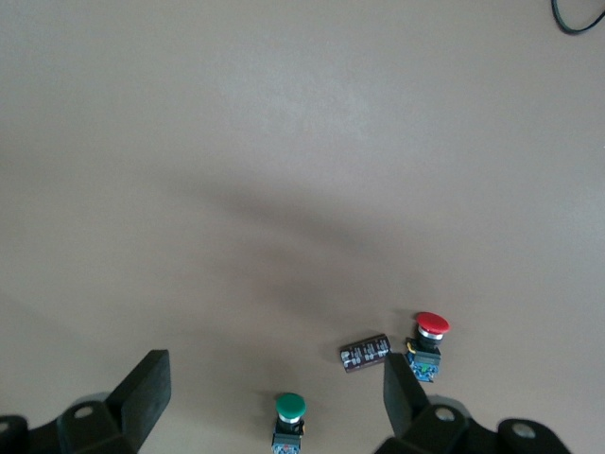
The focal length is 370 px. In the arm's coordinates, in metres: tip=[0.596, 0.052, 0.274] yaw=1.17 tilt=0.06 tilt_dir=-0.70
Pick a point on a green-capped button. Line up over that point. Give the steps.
Green-capped button: pixel (290, 406)
Spot straight below the gripper: (297, 237)
Gap right in the image ≈ -0.012 m
Gap up in the image ≈ -0.215 m
Image right, in the arm's axes = (cos(yaw), sin(yaw)) = (cos(1.17), sin(1.17)) = (0.390, 0.921)
Image up, in the arm's axes = (-sin(yaw), cos(yaw)) = (-0.921, 0.390)
Move = gap right × image right + gap up × image up = -0.012 × (0.390, 0.921) + (-0.215) × (-0.921, 0.390) = (0.193, -0.095) m
Goal = tip + move = (0.596, 0.052) + (0.193, -0.095) = (0.789, -0.043) m
Length of the move = √(0.193² + (-0.095)²) = 0.215 m
Already lined up (within 0.02 m)? 0.215 ≥ 0.02, so no
